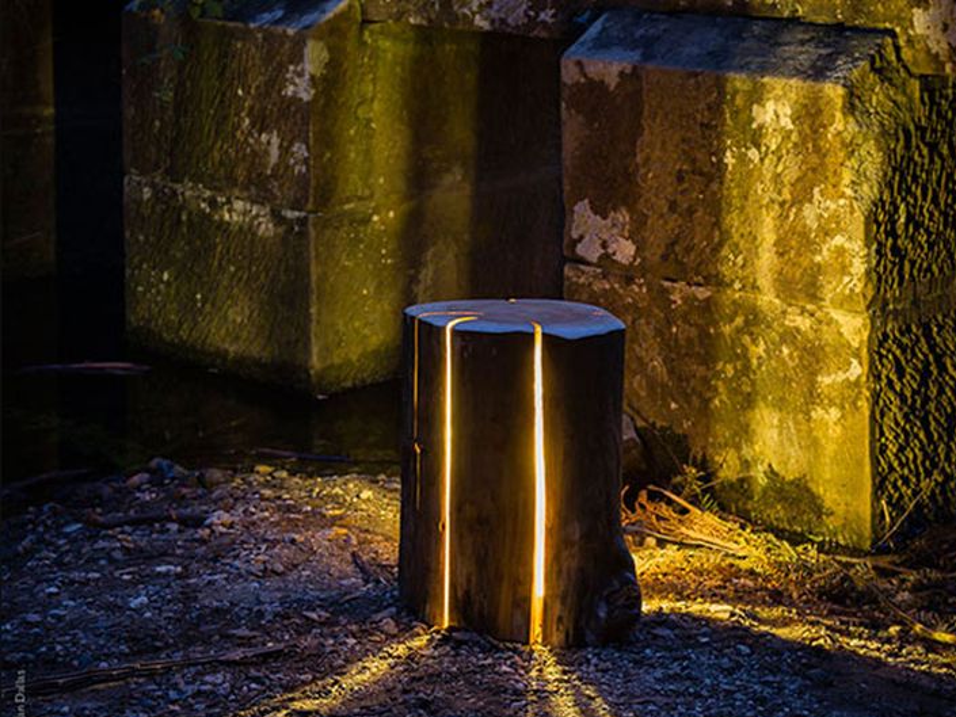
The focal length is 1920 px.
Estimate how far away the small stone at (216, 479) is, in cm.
555.1
